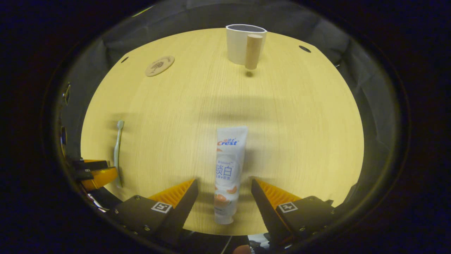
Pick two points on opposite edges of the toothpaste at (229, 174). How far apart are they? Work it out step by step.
Physical size ≈ 3.4 cm
Edge pixels: (215, 174), (241, 175)
Apparent size = √((241 - 215)² + (175 - 174)²) = 26 px
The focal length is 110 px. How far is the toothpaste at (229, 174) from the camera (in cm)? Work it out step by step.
Depth = focal length · physical size / apparent size = 110 · 3.4 / 26 = 14.4 cm
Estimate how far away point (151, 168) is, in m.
0.165
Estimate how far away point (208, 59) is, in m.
0.227
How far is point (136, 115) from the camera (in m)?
0.193
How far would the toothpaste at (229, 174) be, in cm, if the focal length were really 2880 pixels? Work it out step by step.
Depth = focal length · physical size / apparent size = 2880 · 3.4 / 26 = 376.6 cm
